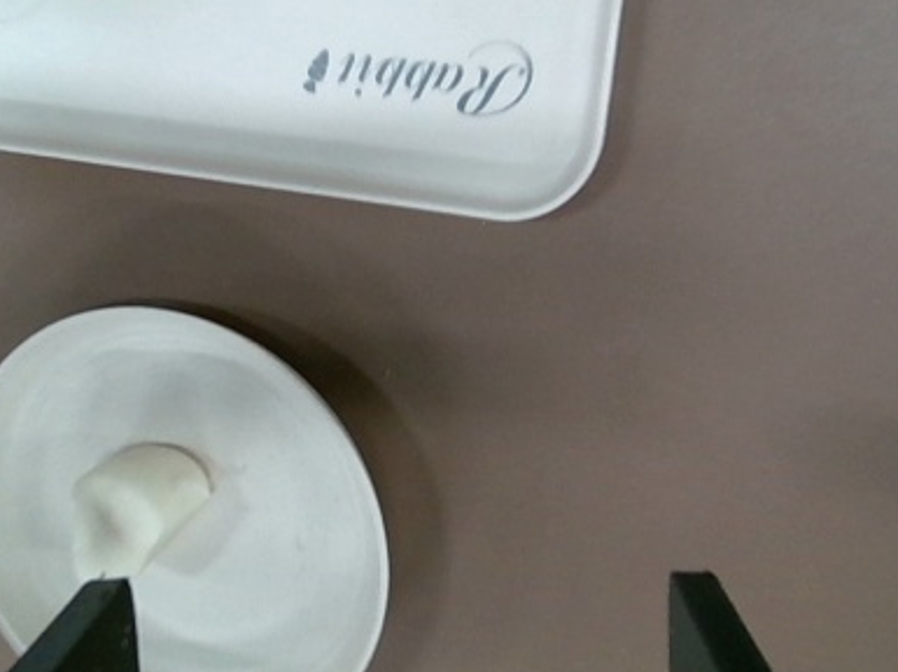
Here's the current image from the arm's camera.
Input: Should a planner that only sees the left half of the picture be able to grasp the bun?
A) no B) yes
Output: B
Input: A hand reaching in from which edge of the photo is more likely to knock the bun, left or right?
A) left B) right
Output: A
